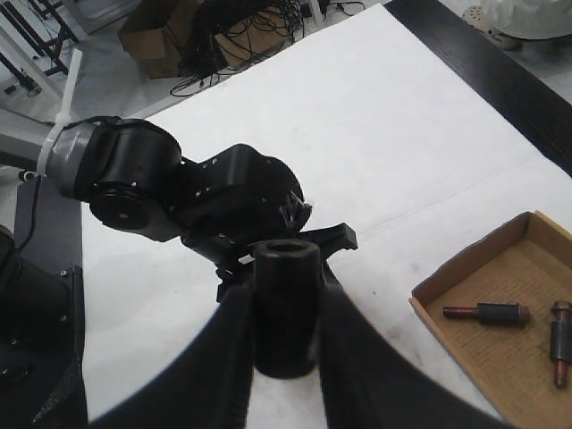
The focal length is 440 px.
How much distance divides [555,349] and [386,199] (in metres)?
0.229

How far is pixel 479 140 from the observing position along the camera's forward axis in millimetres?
547

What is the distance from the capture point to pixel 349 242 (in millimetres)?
385

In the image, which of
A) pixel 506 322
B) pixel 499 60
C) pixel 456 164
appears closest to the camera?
pixel 506 322

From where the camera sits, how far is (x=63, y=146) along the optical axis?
0.298 m

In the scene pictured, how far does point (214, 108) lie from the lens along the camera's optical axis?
29.24 inches

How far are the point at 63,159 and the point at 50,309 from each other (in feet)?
1.159

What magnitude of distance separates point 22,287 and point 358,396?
563 millimetres

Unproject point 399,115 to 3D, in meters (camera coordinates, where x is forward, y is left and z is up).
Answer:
(0.611, -0.156, 0.109)

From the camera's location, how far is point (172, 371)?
7.6cm

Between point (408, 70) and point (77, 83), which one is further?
point (77, 83)

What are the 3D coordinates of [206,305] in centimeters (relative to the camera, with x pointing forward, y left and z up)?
(52.9, 9.7, -13.3)

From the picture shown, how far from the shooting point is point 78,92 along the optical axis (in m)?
2.364

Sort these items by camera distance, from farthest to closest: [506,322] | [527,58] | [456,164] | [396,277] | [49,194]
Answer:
[527,58]
[49,194]
[456,164]
[396,277]
[506,322]

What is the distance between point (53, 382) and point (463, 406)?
59.3 cm

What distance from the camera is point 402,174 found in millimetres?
552

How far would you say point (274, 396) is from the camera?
44.5 centimetres

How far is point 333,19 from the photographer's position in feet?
6.766

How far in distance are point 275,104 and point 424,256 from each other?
350 mm

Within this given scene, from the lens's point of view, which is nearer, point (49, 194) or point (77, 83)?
point (49, 194)

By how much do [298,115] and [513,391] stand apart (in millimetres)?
446

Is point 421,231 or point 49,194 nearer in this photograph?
point 421,231

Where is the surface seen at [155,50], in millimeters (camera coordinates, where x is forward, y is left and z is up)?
(2001, 594, 653)
